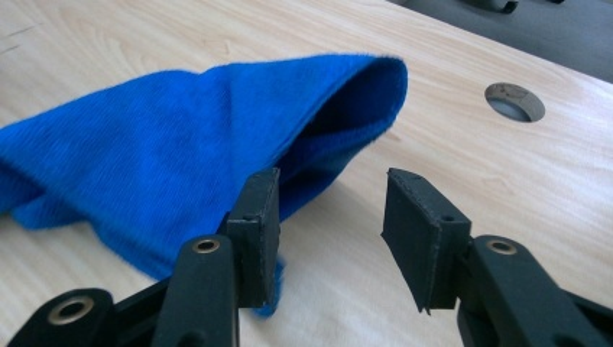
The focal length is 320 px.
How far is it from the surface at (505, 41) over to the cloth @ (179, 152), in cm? 163.5 cm
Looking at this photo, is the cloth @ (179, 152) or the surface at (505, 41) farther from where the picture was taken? the surface at (505, 41)
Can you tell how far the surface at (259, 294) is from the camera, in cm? 7.7 cm
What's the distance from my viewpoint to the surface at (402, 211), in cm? 8.8 cm
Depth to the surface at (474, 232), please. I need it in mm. 195 mm
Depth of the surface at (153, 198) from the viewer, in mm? 168 mm
